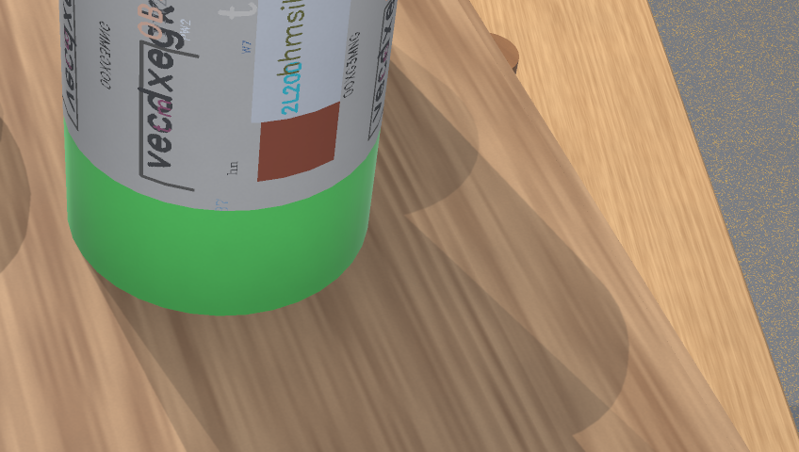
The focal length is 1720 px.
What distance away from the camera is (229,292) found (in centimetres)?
46.8

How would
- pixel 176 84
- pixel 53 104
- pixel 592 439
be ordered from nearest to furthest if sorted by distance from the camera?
pixel 176 84, pixel 592 439, pixel 53 104

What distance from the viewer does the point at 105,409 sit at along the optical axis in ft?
1.465

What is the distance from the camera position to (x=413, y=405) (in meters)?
0.458

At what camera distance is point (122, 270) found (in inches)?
18.59

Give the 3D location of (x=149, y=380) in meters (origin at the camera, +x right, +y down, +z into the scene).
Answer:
(-0.066, 0.041, 0.455)

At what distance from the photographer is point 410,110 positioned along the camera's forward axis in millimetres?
546

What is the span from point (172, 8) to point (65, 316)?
107mm

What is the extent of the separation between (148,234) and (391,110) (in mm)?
116

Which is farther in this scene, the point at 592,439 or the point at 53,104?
the point at 53,104

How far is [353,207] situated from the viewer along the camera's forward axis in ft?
1.561

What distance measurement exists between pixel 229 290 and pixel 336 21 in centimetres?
9.0

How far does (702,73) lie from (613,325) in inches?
71.94

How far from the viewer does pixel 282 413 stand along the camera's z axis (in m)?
0.452

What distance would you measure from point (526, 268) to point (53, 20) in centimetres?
17.9

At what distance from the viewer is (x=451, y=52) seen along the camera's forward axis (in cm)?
57.0

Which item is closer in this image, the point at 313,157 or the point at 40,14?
the point at 313,157

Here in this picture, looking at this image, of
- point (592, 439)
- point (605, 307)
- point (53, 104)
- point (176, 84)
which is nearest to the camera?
point (176, 84)

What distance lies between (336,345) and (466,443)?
47 millimetres

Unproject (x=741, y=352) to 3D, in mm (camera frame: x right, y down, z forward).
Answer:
(195, 72, 979)

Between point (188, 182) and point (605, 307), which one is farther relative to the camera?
point (605, 307)

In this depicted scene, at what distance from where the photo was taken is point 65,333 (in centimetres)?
46.4

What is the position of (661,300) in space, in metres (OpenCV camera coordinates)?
(0.153, 0.044, 1.002)
